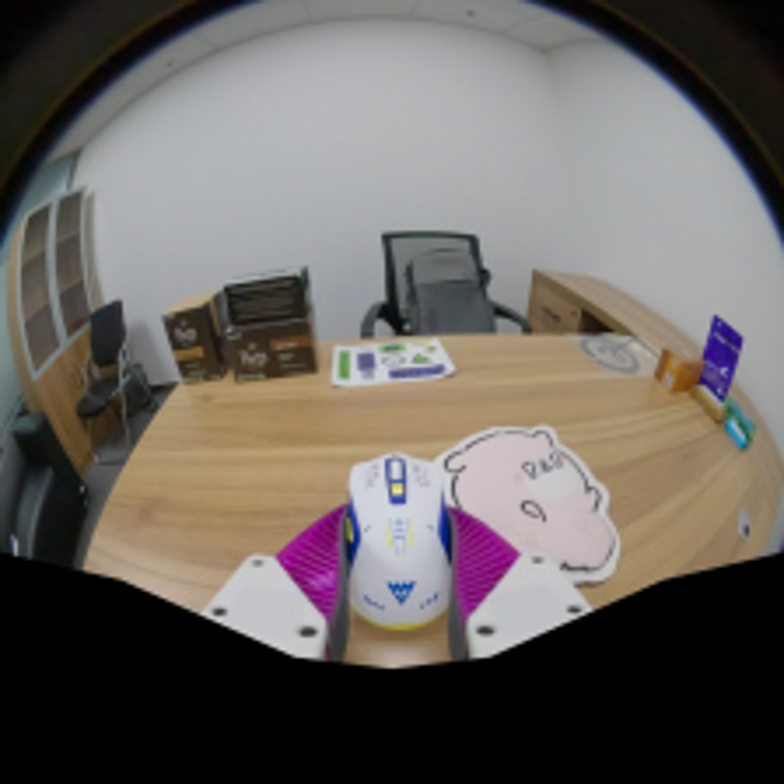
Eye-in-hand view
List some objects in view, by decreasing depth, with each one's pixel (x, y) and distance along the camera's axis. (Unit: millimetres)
wooden cabinet: [551, 306]; 1188 mm
black office chair: [435, 281]; 1122 mm
white sticker sheet: [393, 362]; 532 mm
brown cardboard box: [253, 351]; 461 mm
brown cardboard box: [194, 323]; 436 mm
pink pig mouse pad: [523, 484]; 301 mm

